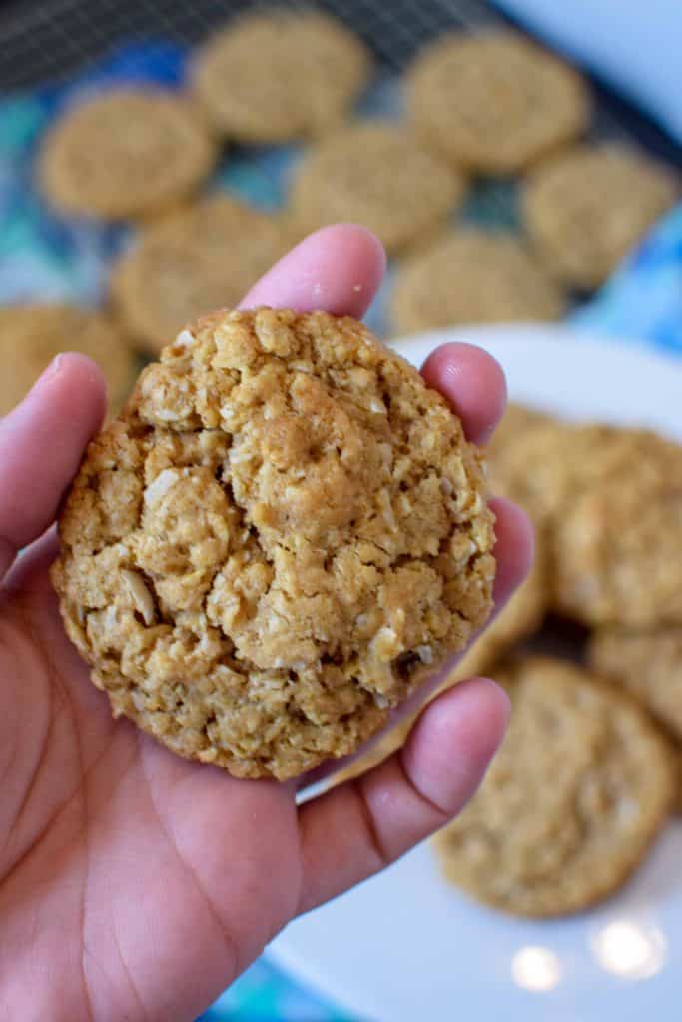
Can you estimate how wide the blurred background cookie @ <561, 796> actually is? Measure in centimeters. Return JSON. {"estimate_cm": 6.8}
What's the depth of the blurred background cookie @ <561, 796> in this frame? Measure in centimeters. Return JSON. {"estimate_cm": 43.5}
